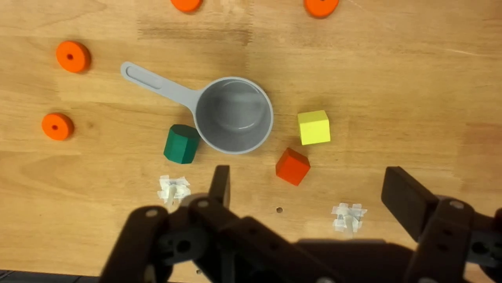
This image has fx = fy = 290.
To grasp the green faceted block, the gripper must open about 1.5 inches.
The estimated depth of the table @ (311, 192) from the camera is 15.9 inches.
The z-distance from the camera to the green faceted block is 13.6 inches.
